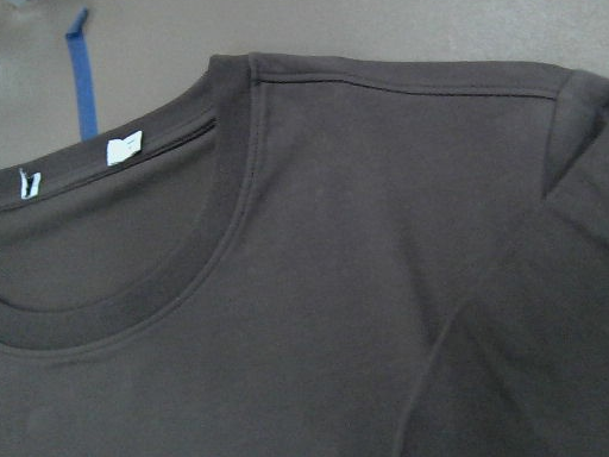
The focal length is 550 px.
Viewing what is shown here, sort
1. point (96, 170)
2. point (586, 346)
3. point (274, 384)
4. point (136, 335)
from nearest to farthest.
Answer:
point (586, 346)
point (274, 384)
point (136, 335)
point (96, 170)

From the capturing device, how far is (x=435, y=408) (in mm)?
192

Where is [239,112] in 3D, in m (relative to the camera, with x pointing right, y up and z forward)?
(-0.029, 0.052, 0.249)

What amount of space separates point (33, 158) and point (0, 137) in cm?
2.8

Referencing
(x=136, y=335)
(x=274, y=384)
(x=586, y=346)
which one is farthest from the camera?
(x=136, y=335)

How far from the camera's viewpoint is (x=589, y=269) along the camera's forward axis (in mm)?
185

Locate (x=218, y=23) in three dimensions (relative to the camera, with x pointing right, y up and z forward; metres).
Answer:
(-0.041, 0.098, 0.266)

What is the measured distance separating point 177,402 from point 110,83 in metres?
0.159

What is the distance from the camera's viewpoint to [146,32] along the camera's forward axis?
10.97 inches

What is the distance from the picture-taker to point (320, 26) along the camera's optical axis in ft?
0.810

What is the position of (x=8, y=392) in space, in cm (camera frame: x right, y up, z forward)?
(-13.3, -7.4, 25.6)

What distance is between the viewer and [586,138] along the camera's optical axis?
19.6 centimetres

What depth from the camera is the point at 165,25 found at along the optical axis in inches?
10.85

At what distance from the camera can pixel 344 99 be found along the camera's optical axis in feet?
0.768

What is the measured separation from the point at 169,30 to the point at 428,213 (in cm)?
16.0

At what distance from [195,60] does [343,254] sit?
0.401 feet

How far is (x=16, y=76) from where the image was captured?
0.987ft

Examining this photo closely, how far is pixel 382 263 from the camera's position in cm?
21.1

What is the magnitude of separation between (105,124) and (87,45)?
0.156ft

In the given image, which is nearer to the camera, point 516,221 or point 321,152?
point 516,221

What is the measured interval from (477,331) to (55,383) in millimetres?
183

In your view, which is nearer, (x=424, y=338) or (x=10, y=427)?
(x=424, y=338)
